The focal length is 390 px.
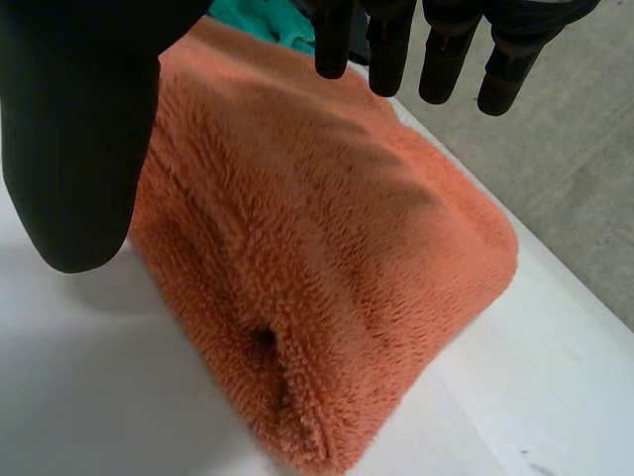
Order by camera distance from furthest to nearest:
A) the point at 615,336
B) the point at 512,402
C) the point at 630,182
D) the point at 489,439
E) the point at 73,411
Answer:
the point at 630,182 → the point at 615,336 → the point at 512,402 → the point at 489,439 → the point at 73,411

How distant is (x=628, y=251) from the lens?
0.557 meters

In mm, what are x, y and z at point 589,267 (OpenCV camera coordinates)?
(420, 49, 587)

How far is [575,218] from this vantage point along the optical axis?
603mm

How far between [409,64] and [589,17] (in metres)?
0.311

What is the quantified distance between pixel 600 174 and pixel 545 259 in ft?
0.585

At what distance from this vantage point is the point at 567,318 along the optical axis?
368 mm

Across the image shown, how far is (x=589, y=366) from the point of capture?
30.6cm

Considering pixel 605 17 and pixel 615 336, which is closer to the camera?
pixel 615 336

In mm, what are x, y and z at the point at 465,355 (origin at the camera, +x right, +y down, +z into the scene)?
(79, 63, 202)

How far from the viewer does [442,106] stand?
2.498 feet

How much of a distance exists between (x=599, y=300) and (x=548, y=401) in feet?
1.496

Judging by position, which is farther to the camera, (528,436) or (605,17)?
(605,17)

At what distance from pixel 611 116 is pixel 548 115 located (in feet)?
0.279

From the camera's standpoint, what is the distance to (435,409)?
15.7cm

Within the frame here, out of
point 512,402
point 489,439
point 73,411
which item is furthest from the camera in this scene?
point 512,402

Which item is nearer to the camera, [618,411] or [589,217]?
[618,411]

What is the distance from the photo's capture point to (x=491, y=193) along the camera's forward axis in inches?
26.84

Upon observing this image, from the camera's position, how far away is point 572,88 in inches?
24.11

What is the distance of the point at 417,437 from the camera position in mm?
139

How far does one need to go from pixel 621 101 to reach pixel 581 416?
541mm

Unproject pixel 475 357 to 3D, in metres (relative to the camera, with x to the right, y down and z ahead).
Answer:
(0.086, 0.065, 0.207)

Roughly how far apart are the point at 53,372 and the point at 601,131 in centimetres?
72.4
